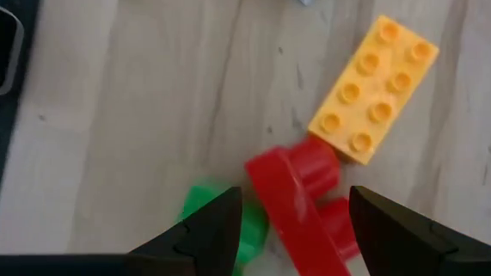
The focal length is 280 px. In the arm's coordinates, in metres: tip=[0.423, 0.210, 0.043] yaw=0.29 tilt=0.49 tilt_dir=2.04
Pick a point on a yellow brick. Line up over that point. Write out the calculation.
Yellow brick: pixel (393, 58)
Where the gripper would land: (294, 197)
Error right in the image ≈ 0.045 m
Error up in the image ≈ 0.062 m
Image right, in the arm's axes = (cos(yaw), sin(yaw)) = (cos(0.29), sin(0.29)) = (0.958, 0.286)
Image up, in the arm's axes = (-sin(yaw), cos(yaw)) = (-0.286, 0.958)
Move = error right * image right + error up * image up = 0.045 * (0.958, 0.286) + 0.062 * (-0.286, 0.958) = (0.025, 0.072) m
Goal = tip + move = (0.423, 0.210) + (0.025, 0.072) = (0.448, 0.282) m
Length of the move = sqrt(0.025^2 + 0.072^2) = 0.076 m
Lined up before moving (within 0.02 m)? 0.076 >= 0.02, so no
